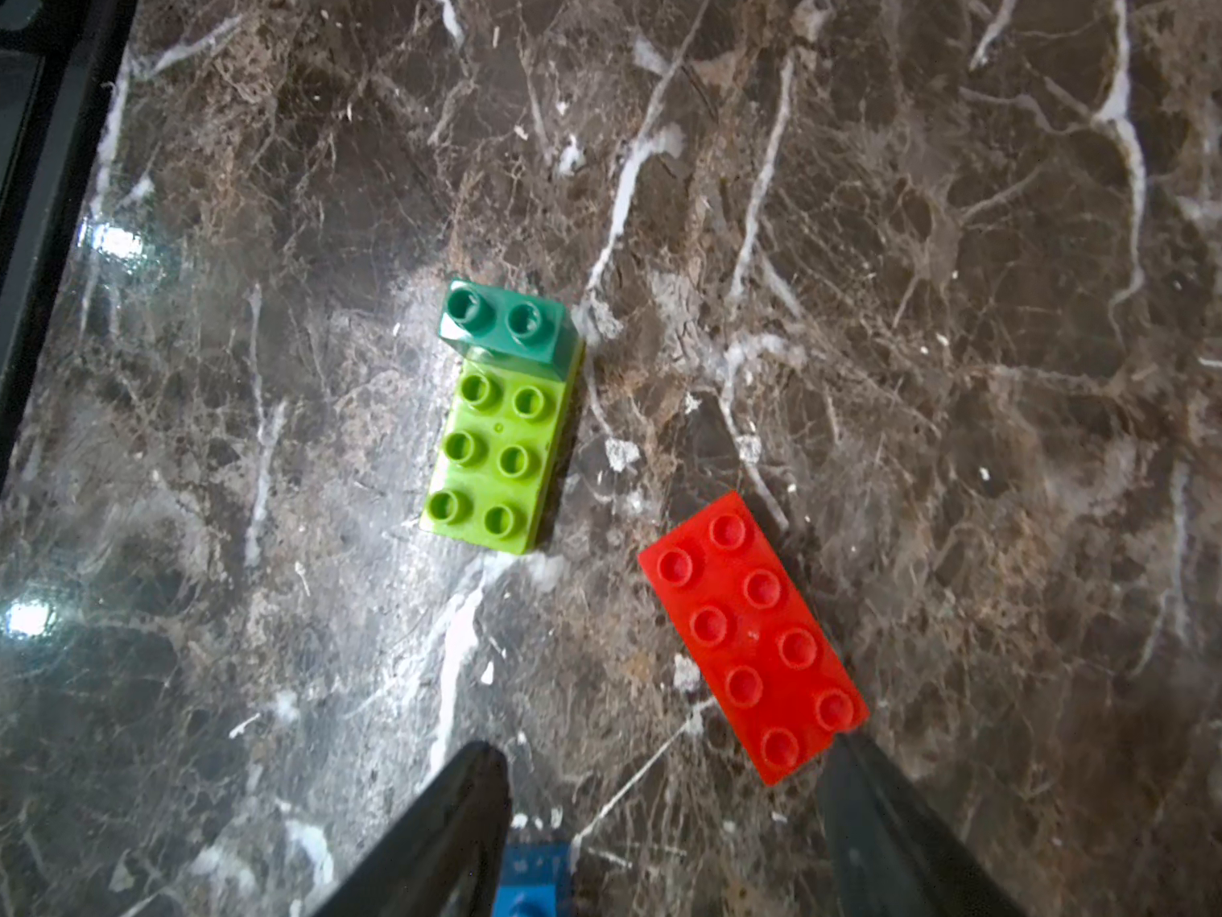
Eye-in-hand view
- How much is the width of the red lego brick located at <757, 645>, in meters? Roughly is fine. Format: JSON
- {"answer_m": 0.03}
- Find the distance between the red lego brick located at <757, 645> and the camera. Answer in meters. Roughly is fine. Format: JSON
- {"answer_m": 0.14}
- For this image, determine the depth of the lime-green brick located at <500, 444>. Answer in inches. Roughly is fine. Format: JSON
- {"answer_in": 6}
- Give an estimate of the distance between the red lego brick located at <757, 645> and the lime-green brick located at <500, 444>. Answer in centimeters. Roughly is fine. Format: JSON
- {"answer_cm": 9}
